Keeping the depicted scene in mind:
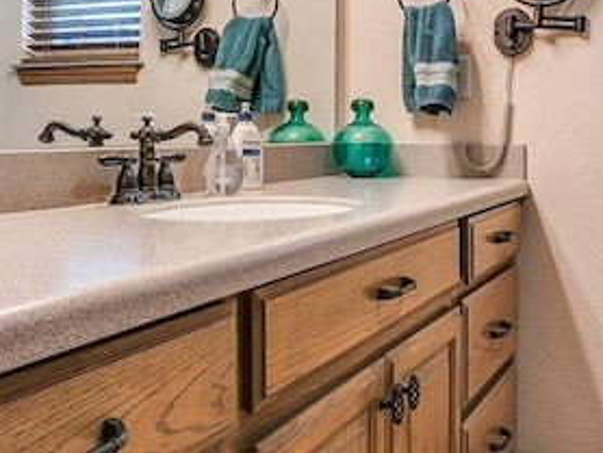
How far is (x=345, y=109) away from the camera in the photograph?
2162mm

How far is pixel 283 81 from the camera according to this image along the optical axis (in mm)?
1967

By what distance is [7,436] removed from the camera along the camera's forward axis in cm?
58

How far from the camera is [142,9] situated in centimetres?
147

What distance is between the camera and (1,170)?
121 centimetres

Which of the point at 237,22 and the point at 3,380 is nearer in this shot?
the point at 3,380

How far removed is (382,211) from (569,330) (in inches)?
38.0

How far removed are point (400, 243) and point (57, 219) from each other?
0.53 meters

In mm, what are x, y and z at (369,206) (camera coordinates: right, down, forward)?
(124, -38, 1314)

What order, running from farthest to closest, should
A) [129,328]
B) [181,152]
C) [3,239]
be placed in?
[181,152]
[3,239]
[129,328]

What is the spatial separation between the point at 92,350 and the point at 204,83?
1110 mm

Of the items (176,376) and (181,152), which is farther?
(181,152)

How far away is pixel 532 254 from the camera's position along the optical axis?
196 cm

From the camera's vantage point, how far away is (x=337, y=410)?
3.41 feet

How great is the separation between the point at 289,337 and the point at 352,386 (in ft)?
0.68

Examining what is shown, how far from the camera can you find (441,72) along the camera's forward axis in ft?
6.14

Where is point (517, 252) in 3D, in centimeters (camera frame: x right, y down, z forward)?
(58, 7, 196)

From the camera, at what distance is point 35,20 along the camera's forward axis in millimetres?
1225

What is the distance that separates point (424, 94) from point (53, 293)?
4.72 ft

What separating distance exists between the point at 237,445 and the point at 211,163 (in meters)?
0.82

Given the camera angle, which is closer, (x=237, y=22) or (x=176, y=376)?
(x=176, y=376)

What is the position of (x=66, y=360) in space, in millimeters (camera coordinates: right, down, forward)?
(-185, 103, 627)

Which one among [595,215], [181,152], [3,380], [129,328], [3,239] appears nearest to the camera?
[3,380]
